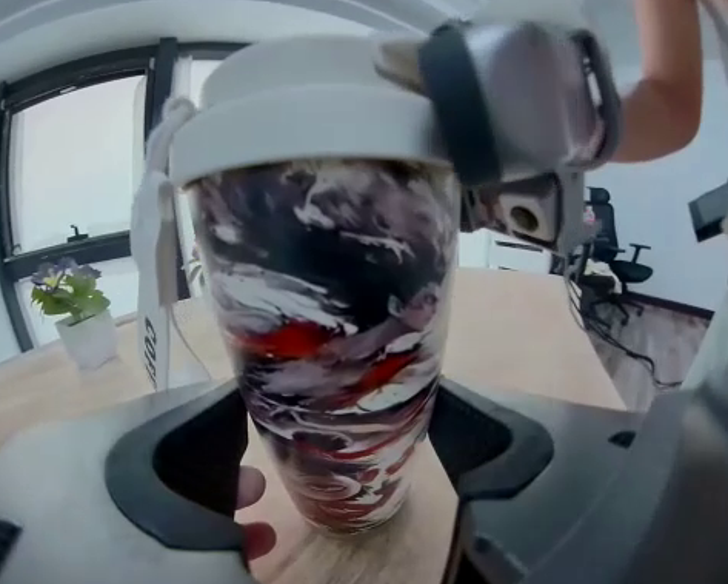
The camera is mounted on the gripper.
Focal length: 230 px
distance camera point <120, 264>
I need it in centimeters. 66.3
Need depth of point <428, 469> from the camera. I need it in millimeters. 137
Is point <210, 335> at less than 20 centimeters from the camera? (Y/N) N
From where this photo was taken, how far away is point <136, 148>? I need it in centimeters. 57.8
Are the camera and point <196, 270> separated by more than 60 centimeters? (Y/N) N
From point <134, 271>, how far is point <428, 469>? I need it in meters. 1.165
